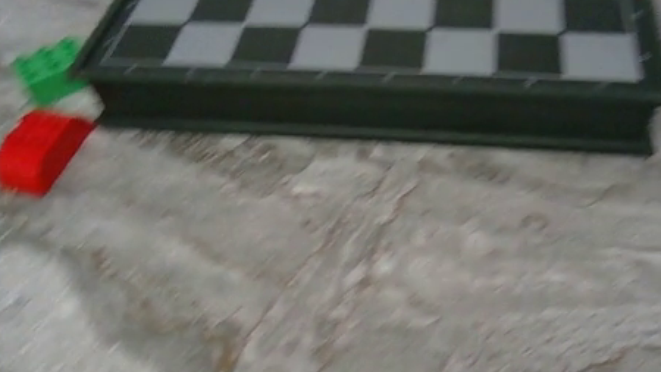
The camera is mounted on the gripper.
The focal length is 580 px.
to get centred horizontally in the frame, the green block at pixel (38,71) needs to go right.
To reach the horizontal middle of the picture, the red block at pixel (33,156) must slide right.
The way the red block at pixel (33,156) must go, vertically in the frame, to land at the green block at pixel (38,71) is up.
